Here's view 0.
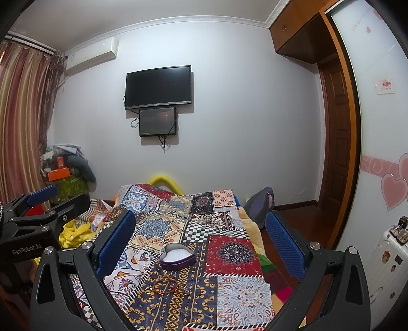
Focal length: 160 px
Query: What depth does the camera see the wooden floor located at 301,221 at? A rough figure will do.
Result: 1.5m
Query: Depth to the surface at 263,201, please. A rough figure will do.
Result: 1.5m
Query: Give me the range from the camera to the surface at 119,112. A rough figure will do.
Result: 1.5m
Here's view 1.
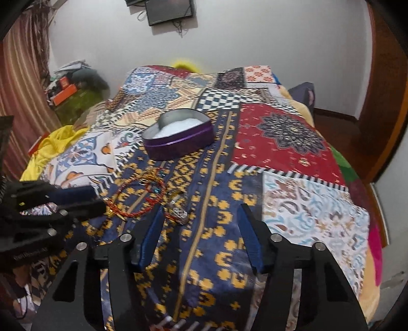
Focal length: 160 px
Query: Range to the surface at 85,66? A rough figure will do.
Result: 1.1m
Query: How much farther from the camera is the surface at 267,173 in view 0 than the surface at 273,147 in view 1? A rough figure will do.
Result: 1.5m
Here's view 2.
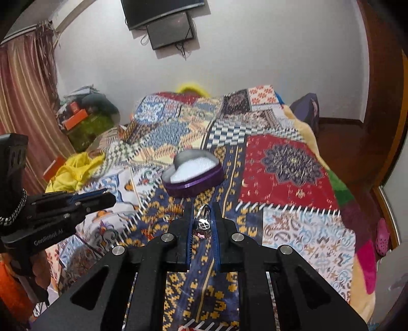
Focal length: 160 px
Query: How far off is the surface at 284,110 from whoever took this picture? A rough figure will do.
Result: 0.5m
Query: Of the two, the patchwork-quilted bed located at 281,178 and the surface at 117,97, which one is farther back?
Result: the surface at 117,97
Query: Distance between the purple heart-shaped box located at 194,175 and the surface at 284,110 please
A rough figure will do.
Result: 0.5m
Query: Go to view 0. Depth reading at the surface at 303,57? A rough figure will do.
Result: 1.3m
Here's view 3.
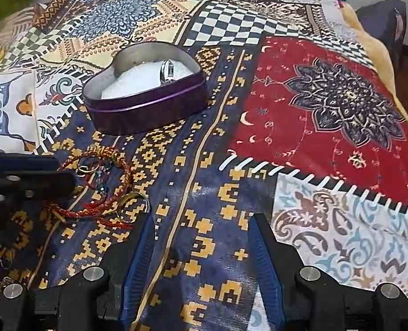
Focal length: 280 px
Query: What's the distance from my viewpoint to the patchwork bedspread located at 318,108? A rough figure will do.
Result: 0.2m
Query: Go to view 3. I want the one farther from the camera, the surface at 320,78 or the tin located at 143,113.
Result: the surface at 320,78
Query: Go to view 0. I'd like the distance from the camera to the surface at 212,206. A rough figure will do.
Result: 0.9m
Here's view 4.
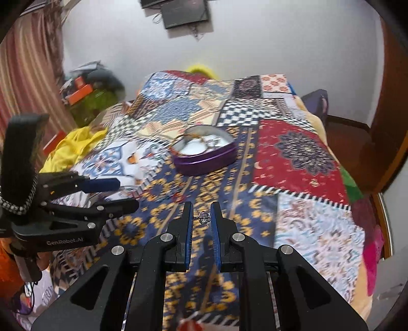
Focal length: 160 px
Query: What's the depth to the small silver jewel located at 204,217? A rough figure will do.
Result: 0.2m
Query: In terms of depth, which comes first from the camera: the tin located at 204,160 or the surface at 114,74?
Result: the tin located at 204,160
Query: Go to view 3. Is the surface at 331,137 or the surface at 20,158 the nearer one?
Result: the surface at 20,158
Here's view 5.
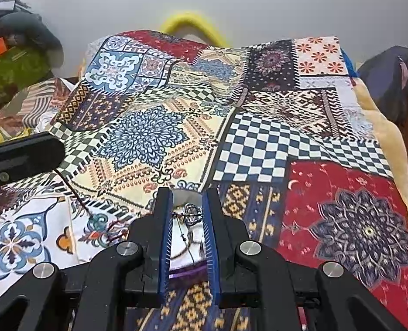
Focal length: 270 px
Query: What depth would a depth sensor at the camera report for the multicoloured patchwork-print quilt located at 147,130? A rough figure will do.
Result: 0.4m
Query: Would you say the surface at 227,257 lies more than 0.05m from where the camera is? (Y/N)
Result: Y
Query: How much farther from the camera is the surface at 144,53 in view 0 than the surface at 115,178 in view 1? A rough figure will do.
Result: 1.2m
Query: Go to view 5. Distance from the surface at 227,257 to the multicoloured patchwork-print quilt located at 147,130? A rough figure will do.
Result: 0.3m
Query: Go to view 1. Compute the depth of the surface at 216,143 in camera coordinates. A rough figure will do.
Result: 0.2m
